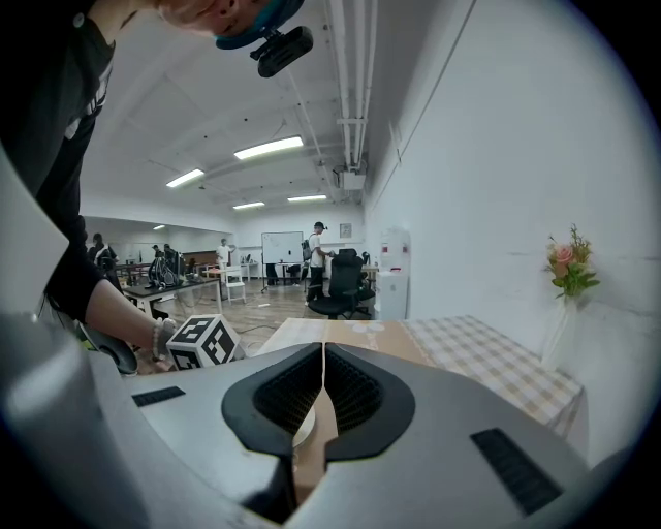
Answer this for the image: the surface at x=411, y=208 closer to the camera than the surface at x=342, y=243? Write 1 for yes and 0 for no. 1
How far does the surface at x=342, y=243 sit from the surface at x=418, y=333 (m)? 4.34
Work out how far the surface at x=253, y=266 is from the camera's viewpoint. I need it in m. 4.74
